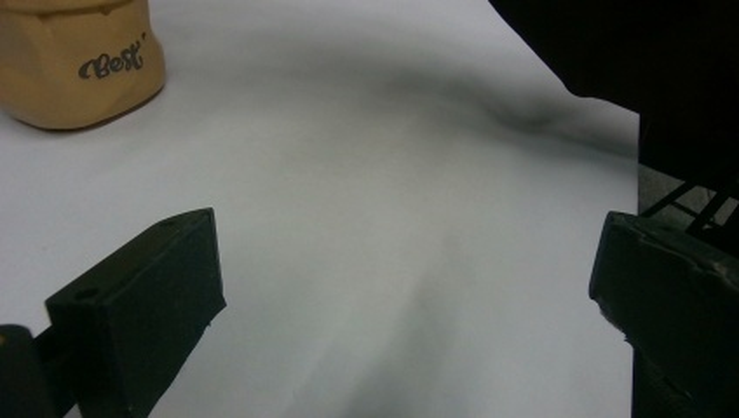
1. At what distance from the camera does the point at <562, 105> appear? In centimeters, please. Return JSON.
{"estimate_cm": 33.0}
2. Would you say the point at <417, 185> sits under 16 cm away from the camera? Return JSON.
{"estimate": false}
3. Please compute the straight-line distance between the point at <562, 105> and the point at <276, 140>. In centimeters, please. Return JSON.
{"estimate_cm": 25.3}
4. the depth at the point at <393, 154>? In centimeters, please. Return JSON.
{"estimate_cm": 23.7}
